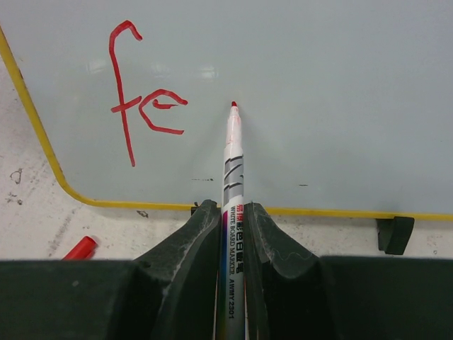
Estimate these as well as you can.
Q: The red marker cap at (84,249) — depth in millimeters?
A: 238 millimeters.
